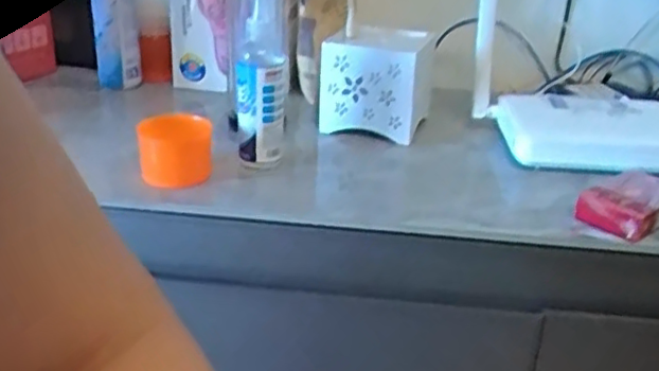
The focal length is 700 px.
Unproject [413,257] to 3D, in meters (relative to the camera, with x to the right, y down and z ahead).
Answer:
(0.074, 0.063, 0.610)

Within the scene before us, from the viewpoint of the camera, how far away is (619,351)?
64.4 cm

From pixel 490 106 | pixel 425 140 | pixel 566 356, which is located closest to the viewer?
pixel 566 356

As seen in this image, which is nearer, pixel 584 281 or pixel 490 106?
pixel 584 281

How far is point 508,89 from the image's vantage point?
86.6cm

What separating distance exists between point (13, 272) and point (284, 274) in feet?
1.404

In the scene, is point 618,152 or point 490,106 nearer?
point 618,152

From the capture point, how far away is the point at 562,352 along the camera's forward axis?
646 mm

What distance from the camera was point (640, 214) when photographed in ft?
1.816

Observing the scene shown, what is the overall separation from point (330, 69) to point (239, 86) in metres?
0.129

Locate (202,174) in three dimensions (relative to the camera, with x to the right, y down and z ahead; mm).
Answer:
(-112, -10, 619)

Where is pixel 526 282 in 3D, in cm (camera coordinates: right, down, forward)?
(17.2, 8.5, 61.2)

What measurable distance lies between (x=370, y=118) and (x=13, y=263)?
515mm

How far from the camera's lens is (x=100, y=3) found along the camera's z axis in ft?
2.662

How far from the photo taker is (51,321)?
0.835 ft

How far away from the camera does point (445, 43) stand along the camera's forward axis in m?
0.782

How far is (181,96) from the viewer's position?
86.3 cm

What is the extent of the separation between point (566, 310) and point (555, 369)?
0.234 feet

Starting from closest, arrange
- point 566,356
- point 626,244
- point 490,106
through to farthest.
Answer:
point 626,244 < point 566,356 < point 490,106

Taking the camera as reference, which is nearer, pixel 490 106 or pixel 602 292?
pixel 602 292

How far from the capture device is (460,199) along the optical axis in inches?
30.54

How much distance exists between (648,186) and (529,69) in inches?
9.15

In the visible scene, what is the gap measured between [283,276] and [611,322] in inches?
11.96
